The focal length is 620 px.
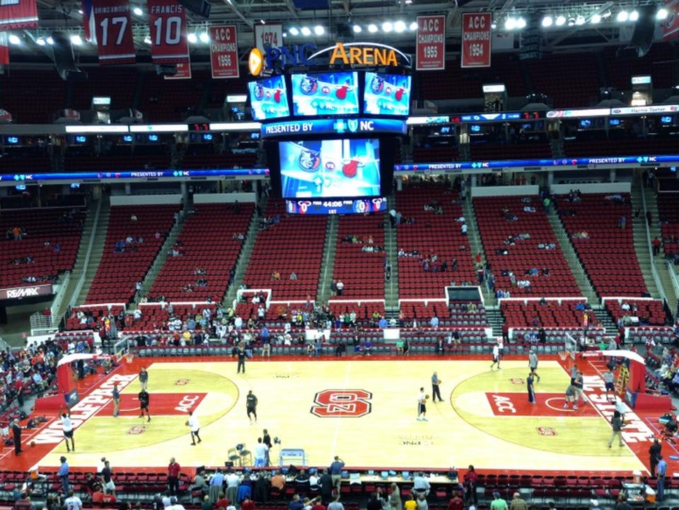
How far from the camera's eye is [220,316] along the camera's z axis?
3378 centimetres

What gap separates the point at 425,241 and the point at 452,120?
7.99 meters

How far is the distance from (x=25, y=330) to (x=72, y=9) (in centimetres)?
1807

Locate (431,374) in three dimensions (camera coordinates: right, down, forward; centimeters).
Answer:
(395, 514, 2686)

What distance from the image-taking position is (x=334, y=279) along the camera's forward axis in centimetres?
3638

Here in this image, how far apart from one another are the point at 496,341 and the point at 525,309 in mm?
3772

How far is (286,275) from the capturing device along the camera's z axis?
37.2 meters

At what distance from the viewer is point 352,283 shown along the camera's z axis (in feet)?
118

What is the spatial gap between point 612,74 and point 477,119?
1239 cm

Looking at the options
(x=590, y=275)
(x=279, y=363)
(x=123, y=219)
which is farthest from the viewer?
(x=123, y=219)

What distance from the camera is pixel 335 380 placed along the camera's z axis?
86.6 ft

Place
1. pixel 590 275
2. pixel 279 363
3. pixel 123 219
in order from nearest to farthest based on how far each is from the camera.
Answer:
pixel 279 363
pixel 590 275
pixel 123 219

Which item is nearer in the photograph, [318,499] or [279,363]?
[318,499]

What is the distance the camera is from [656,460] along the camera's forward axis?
1662 centimetres

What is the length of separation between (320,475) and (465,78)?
37.1 metres

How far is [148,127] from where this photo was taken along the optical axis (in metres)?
40.6

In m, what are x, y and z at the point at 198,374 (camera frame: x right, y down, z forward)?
(-6.32, 5.33, 27.86)

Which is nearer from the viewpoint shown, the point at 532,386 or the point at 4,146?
the point at 532,386

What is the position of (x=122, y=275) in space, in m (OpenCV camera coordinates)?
(-13.31, 1.23, 38.09)

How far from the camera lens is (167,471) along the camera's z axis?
18031mm

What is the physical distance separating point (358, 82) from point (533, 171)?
93.0 feet

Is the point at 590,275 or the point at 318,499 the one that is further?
the point at 590,275

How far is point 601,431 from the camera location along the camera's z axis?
20203 mm
